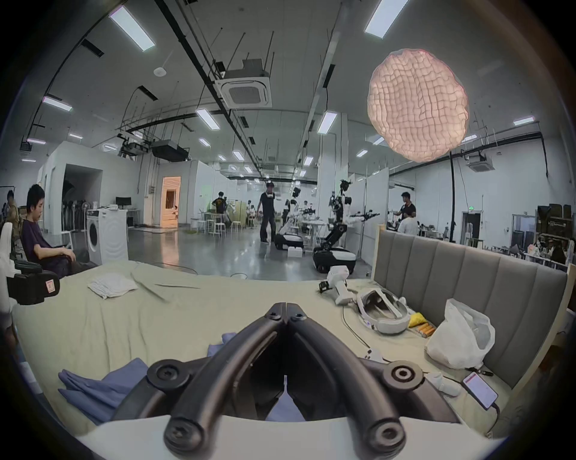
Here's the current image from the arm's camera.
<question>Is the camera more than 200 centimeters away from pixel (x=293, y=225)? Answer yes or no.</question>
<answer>yes</answer>
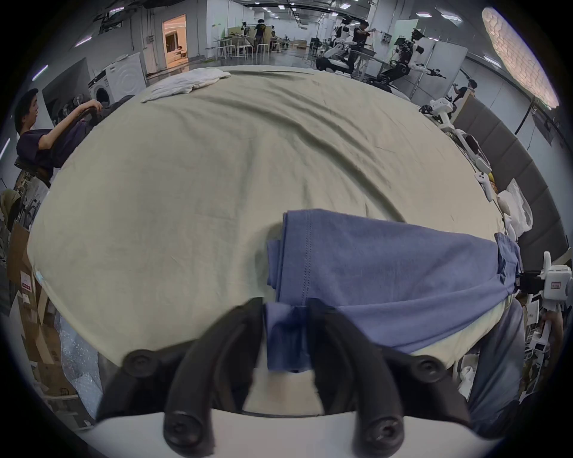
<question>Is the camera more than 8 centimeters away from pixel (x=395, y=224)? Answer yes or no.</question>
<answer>yes</answer>
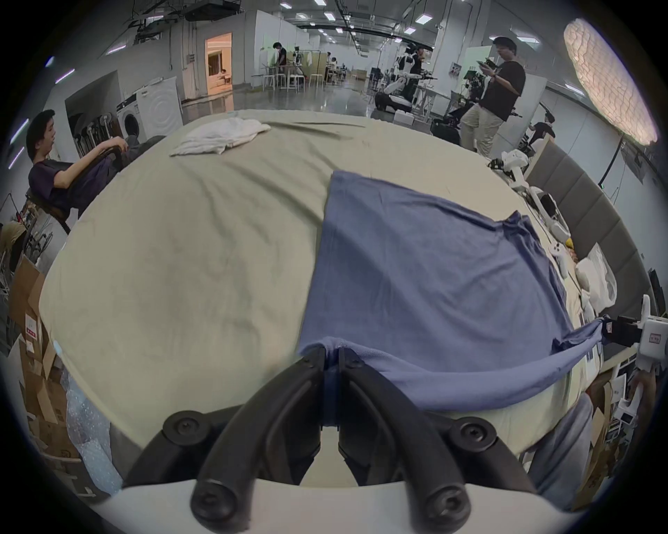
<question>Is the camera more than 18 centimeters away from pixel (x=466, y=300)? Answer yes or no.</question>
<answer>yes</answer>
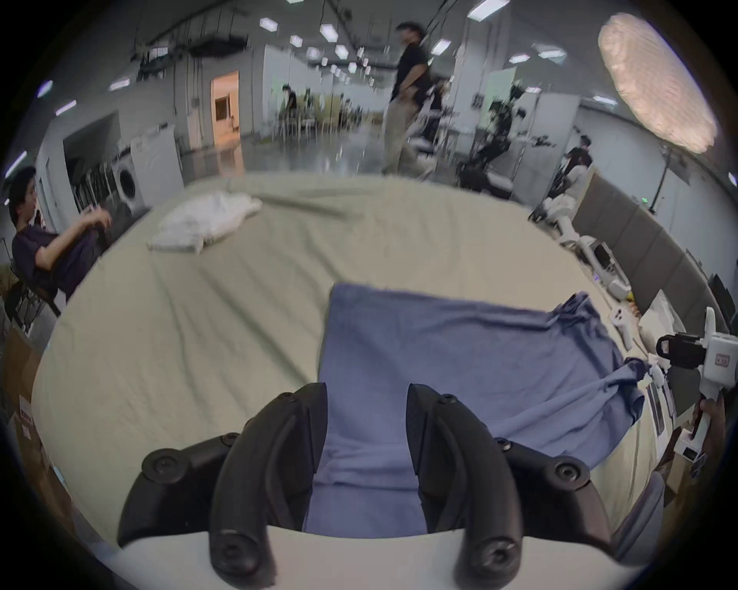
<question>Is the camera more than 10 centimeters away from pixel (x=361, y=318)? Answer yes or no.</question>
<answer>yes</answer>
